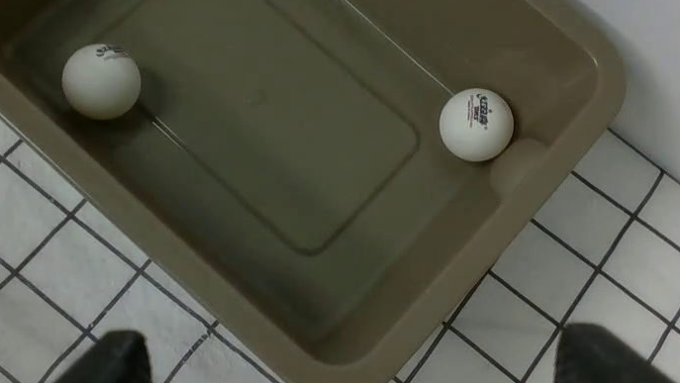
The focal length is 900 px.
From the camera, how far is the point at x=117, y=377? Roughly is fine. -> 10 cm
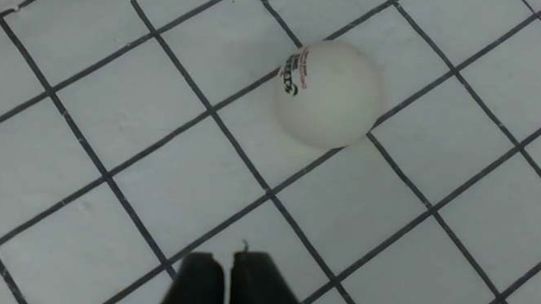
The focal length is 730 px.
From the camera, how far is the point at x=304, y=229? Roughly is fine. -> 28 cm
